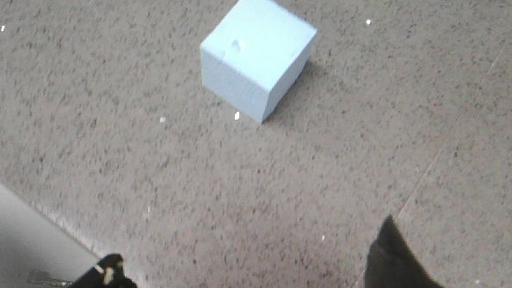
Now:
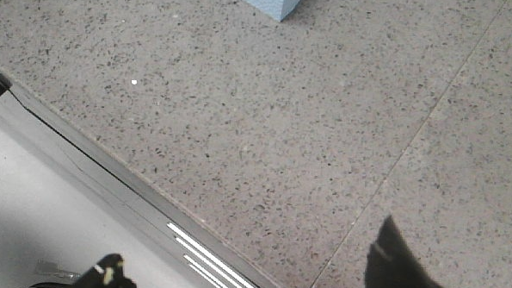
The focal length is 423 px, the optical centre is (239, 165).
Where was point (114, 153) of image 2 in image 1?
hidden
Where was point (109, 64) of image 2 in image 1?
[101, 171]
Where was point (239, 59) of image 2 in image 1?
[223, 163]
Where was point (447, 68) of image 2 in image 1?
[415, 168]
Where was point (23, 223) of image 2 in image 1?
[13, 233]
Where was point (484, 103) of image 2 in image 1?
[448, 203]
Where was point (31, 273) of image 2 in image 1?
[23, 283]
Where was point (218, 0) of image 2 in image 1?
[202, 102]
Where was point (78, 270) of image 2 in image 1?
[71, 278]
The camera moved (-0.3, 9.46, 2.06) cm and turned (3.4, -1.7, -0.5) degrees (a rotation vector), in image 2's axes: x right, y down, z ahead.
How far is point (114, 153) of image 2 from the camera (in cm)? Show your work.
Same point in image 1: hidden, so can't triangulate
Depth ≈ 27.9 cm
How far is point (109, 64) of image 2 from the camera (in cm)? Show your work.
Same point in image 1: (101, 171)
Lens distortion: small
Corrected for the turn = (101, 171) rotated by (-3.4, 1.7, 0.5) degrees = (114, 195)
Disparity in y = 195 - 64 = 131 px
Pixels from centre = 195 - 165 = 30 px
Depth = (focal length × move down - pixels from centre × move ahead) / disparity = (423 × 9.46 - 30 × 2.06) / 131 = (4001.58 - 61.8) / 131 = 3939.78 / 131 = 30.1 cm
